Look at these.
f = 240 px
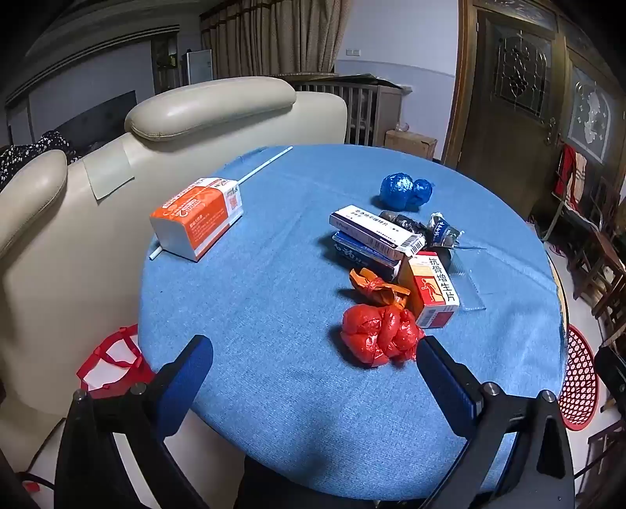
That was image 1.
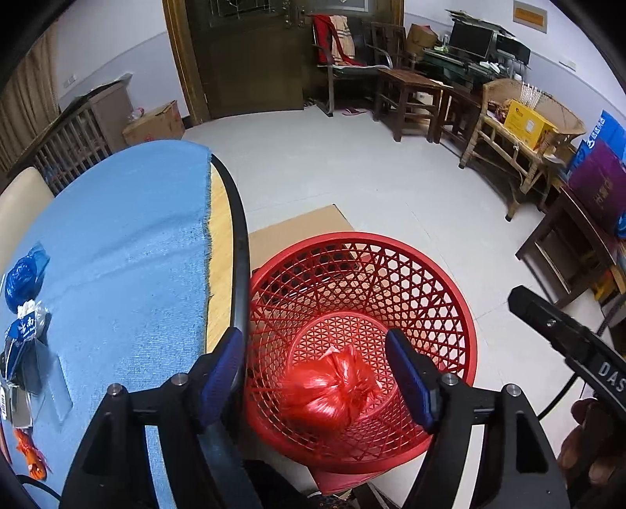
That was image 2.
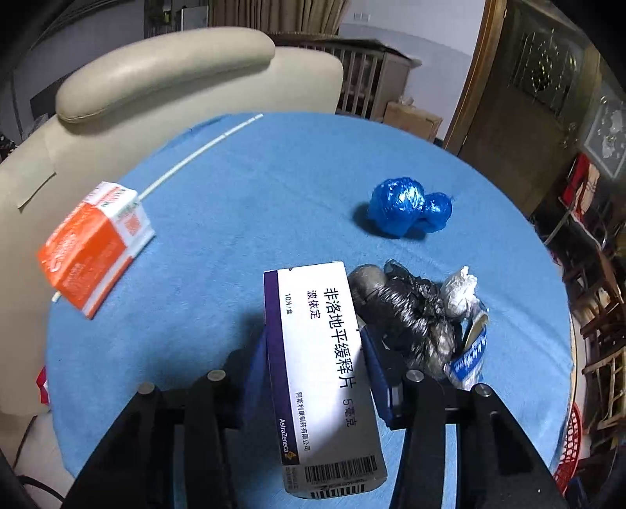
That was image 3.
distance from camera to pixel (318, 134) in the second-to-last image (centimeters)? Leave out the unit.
155.9

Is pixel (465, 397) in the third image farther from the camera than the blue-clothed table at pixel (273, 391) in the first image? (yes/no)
no

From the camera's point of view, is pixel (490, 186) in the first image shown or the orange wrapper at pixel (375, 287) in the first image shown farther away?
pixel (490, 186) in the first image shown

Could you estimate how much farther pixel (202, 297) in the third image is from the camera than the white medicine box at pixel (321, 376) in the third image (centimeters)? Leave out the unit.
10.8

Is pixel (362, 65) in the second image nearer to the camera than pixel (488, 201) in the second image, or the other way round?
pixel (488, 201) in the second image

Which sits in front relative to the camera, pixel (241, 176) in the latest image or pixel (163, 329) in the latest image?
pixel (163, 329) in the latest image

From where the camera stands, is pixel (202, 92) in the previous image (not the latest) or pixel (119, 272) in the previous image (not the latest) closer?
pixel (119, 272) in the previous image (not the latest)

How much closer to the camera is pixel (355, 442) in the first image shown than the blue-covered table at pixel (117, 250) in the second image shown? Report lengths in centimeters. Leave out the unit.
4.8

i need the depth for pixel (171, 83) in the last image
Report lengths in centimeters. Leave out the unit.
30.1

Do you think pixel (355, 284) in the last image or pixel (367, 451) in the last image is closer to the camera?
pixel (367, 451) in the last image

